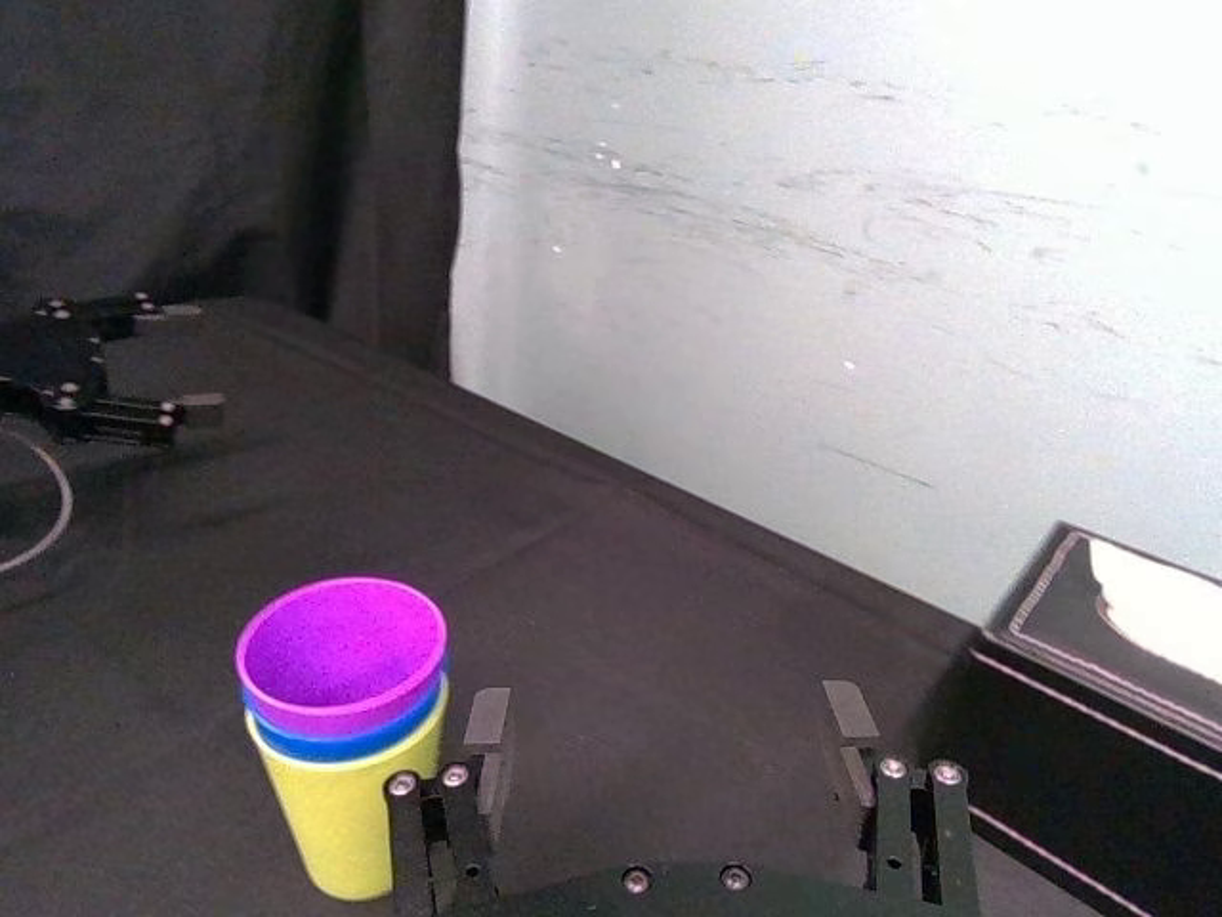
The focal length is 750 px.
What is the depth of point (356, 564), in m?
0.45
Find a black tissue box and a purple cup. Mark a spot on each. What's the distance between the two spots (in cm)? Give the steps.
Black tissue box: pixel (1089, 736), depth ~ 27.4 cm
Purple cup: pixel (340, 654), depth ~ 27.3 cm
Difference across the image ~ 27.6 cm
Depth difference = 27.4 - 27.3 = 0.1 cm
Distance = sqrt(difference across the image**2 + depth difference**2) = sqrt(27.6**2 + 0.1**2) = 27.6 cm
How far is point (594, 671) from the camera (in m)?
0.39
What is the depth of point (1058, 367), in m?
0.60
